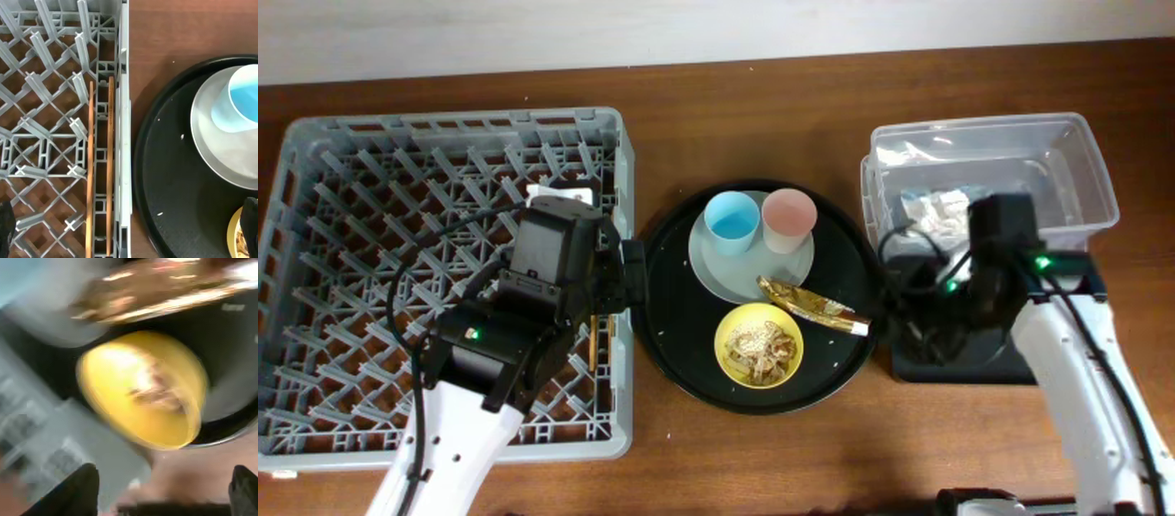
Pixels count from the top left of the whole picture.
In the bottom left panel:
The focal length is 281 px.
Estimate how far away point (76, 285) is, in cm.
27.0
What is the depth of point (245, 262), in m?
0.165
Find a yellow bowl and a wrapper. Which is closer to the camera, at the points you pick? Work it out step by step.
Yellow bowl: at (143, 389), depth ≈ 28.6 cm
Wrapper: at (173, 277), depth ≈ 18.0 cm
Comparison: 18.0 < 28.6
Closer: wrapper
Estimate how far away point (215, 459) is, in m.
0.338
